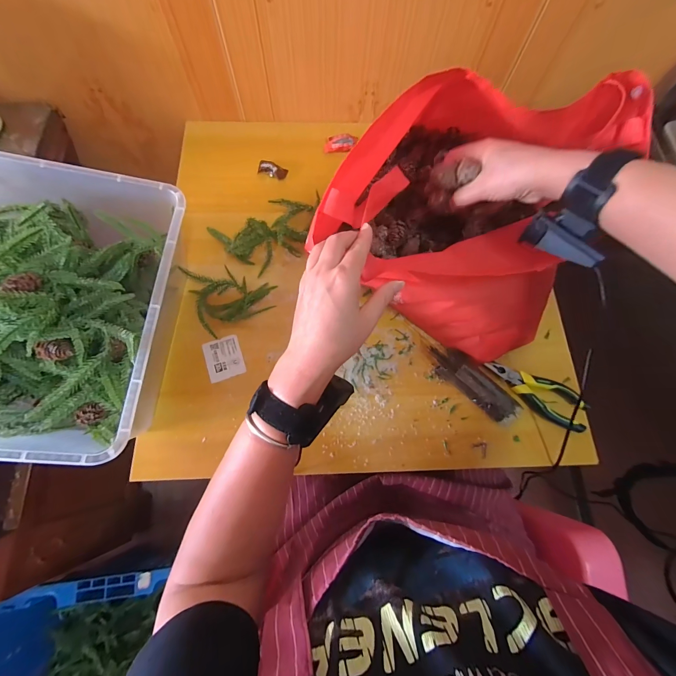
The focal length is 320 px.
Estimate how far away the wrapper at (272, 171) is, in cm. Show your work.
Edges: (258, 165), (287, 174)
Physical size parallel to the image plane ≈ 5.1 cm
Size in pixels = √((287 − 258)² + (174 − 165)²) = 30 px
Depth = focal length × physical size ÷ size in pixels = 320 × 5.1 ÷ 30 = 54.4 cm
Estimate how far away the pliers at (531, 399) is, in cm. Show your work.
Edges: (484, 364), (585, 431)
Physical size parallel to the image plane ≈ 16.2 cm
Size in pixels = √((585 − 484)² + (431 − 364)²) = 121 px
Depth = focal length × physical size ÷ size in pixels = 320 × 16.2 ÷ 121 = 42.8 cm
